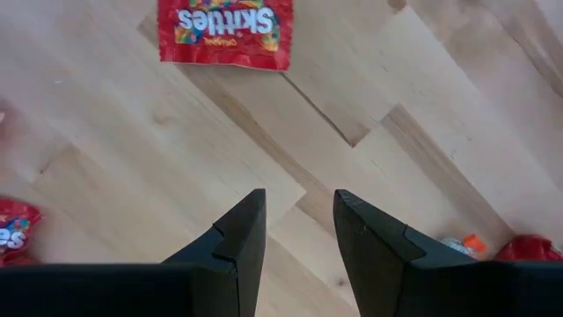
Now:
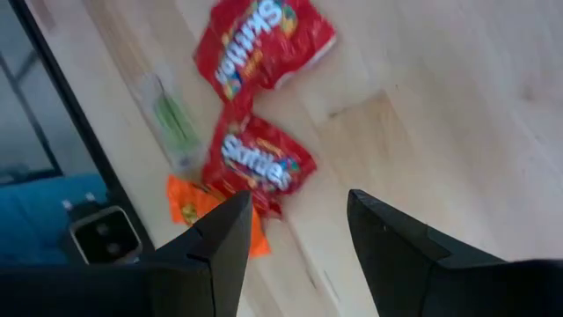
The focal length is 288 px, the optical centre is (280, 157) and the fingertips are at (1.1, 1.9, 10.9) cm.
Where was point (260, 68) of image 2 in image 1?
out of view
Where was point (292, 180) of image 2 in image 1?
[25, 236]
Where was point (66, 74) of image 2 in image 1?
out of view
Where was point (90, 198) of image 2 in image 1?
out of view
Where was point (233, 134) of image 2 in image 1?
out of view
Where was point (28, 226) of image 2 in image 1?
out of view
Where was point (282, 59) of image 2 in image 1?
out of view
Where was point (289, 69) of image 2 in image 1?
out of view
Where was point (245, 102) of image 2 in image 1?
out of view
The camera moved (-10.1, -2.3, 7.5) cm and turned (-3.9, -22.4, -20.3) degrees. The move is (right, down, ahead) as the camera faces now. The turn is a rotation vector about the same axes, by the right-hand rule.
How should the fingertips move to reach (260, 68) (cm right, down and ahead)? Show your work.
In image 1: out of view, so can't triangulate
Depth ≈ 16.3 cm
Right of the camera = (x - centre x) · depth / focal length = (260 - 280) · 16.3 / 288 = -1.1 cm
Down from the camera = (y - centre y) · depth / focal length = (68 - 157) · 16.3 / 288 = -5.0 cm
From the fingertips = (right, down, depth) - fingertips = (-1.1, -5.0, 16.3) - (1.1, 1.9, 10.9) = (-2.2, -6.9, 5.4) cm
Is that point where the fingertips would close? no
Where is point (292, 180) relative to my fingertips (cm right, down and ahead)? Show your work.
In image 1: (25, 236)
Lens distortion: small
With the camera's turn undone = (25, 236) rotated by (3.9, 22.4, 20.3) degrees = (174, 146)
Parallax in x = 174 - 292 = -118 px
Pixels from centre = 174 - 280 = -106 px
Depth = (focal length · move right - pixels from centre · move ahead) / parallax = (288 · (-10.1) - (-106) · 7.5) / (-118) = (-2908.8 - (-795)) / (-118) = -2113.8 / (-118) = 17.9 cm
Right of the camera = (x - centre x) · depth / focal length = (292 - 280) · 17.9 / 288 = 0.7 cm
Down from the camera = (y - centre y) · depth / focal length = (180 - 157) · 17.9 / 288 = 1.4 cm
From the fingertips = (right, down, depth) - fingertips = (0.7, 1.4, 17.9) - (1.1, 1.9, 10.9) = (-0.4, -0.5, 7.0) cm
Is that point where the fingertips would close? no
